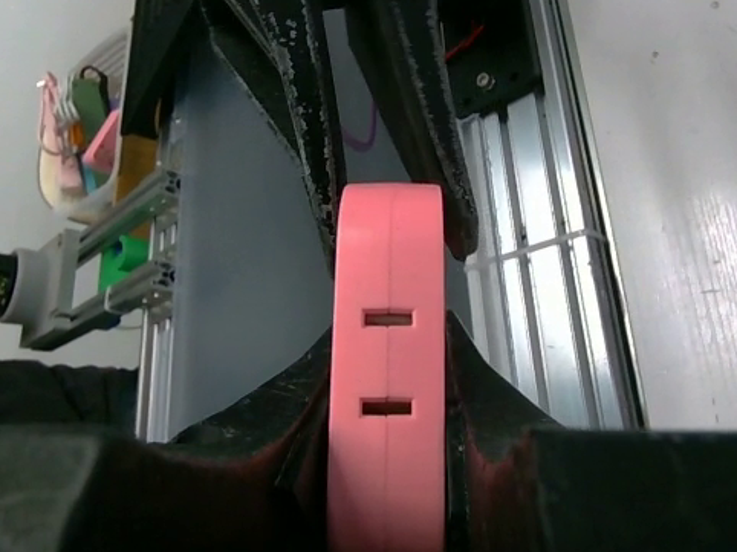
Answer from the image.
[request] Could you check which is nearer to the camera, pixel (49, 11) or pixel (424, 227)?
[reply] pixel (424, 227)
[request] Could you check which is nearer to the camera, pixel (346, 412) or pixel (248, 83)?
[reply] pixel (346, 412)
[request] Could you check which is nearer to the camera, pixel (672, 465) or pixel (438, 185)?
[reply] pixel (672, 465)
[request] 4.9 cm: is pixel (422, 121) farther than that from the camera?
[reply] yes
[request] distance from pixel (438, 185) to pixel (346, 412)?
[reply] 4 cm
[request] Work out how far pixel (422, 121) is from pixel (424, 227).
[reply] 2 cm
